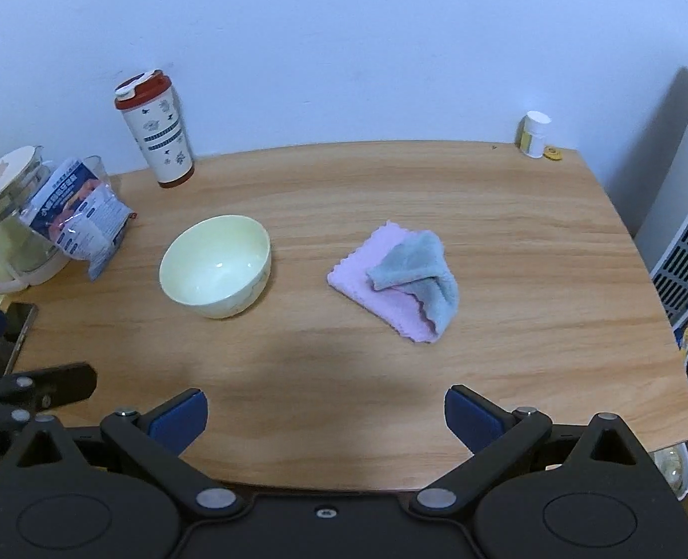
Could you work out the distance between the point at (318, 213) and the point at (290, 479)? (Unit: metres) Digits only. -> 0.31
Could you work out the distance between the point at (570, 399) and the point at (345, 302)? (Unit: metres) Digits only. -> 0.25
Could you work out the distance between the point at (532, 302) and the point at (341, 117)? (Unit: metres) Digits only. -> 0.37
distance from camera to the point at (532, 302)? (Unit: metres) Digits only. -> 0.36
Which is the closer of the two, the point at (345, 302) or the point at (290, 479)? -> point at (290, 479)
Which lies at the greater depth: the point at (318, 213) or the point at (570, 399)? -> point at (318, 213)
